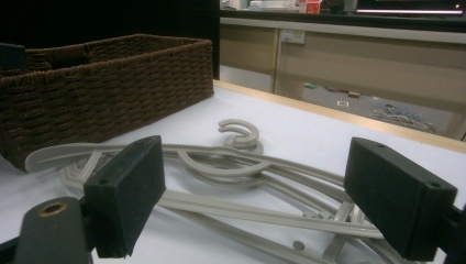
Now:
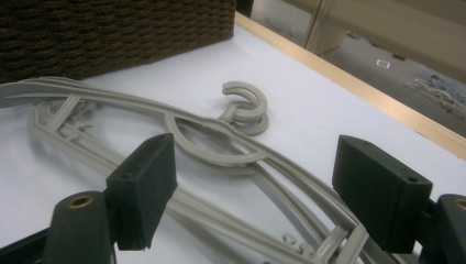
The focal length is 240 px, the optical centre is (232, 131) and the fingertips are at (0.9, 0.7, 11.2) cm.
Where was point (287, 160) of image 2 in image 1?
[289, 163]
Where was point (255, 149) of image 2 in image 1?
[259, 160]
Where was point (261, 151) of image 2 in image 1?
[264, 161]
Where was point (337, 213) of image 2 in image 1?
[343, 193]
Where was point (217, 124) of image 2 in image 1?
[223, 150]
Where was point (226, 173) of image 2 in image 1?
[238, 187]
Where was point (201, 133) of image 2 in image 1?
[210, 162]
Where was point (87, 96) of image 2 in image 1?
[108, 150]
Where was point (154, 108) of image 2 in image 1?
[167, 148]
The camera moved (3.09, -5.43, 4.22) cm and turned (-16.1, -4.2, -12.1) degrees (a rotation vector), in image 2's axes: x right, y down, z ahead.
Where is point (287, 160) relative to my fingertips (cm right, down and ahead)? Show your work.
In image 1: (289, 163)
Lens distortion: small
With the camera's turn undone = (289, 163) rotated by (16.1, 4.2, 12.1) degrees = (307, 109)
Parallax in y = 109 - 160 = -51 px
Pixels from centre = 109 - 131 = -22 px
Depth = (focal length · move down - pixels from centre · move ahead) / parallax = (240 · (-5.43) - (-22) · 4.22) / (-51) = (-1303.2 - (-92.84)) / (-51) = -1210.36 / (-51) = 23.7 cm
Right of the camera = (x - centre x) · depth / focal length = (287 - 232) · 23.7 / 240 = 5.4 cm
Down from the camera = (y - centre y) · depth / focal length = (160 - 131) · 23.7 / 240 = 2.9 cm
From the fingertips = (right, down, depth) - fingertips = (5.4, 2.9, 23.7) - (0.9, 0.7, 11.2) = (4.5, 2.2, 12.5) cm
Between the fingers? no
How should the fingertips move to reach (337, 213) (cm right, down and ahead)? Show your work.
In image 1: (343, 193)
Lens distortion: small
With the camera's turn undone = (343, 193) rotated by (16.1, 4.2, 12.1) degrees = (351, 149)
Parallax in y = 149 - 213 = -64 px
Pixels from centre = 149 - 131 = 18 px
Depth = (focal length · move down - pixels from centre · move ahead) / parallax = (240 · (-5.43) - 18 · 4.22) / (-64) = (-1303.2 - 75.96) / (-64) = -1379.16 / (-64) = 21.5 cm
Right of the camera ≈ 9.6 cm
Down from the camera ≈ 7.4 cm
From the fingertips = (right, down, depth) - fingertips = (9.6, 7.4, 21.5) - (0.9, 0.7, 11.2) = (8.7, 6.7, 10.3) cm
Between the fingers? no
